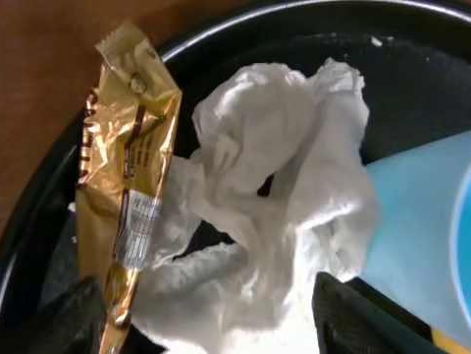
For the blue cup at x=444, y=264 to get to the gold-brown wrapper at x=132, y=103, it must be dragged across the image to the left.
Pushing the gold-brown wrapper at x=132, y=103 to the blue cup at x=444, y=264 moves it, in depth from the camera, closer
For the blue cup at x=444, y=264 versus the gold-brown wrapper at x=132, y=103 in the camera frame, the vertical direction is down.
